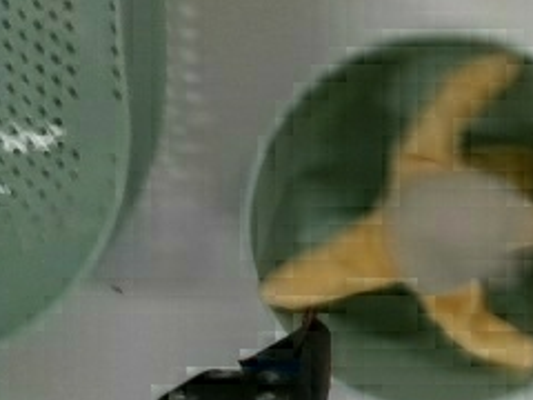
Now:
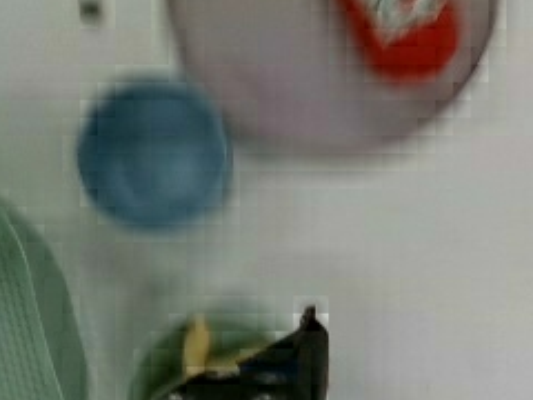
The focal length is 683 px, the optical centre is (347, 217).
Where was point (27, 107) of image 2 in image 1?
out of view
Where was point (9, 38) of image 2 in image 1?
out of view
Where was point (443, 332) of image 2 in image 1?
out of view
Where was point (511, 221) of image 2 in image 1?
out of view
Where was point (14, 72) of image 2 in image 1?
out of view
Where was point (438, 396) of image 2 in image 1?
out of view
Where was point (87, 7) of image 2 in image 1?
out of view
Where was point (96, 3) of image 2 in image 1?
out of view
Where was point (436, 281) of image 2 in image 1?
out of view
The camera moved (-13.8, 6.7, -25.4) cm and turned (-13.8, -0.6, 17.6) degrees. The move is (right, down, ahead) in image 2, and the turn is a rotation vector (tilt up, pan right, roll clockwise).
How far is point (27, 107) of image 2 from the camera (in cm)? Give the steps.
Match in image 1: out of view, so can't triangulate
Estimated depth ≈ 51.4 cm
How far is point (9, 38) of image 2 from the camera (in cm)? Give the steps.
Match in image 1: out of view, so can't triangulate
Estimated depth ≈ 50.3 cm
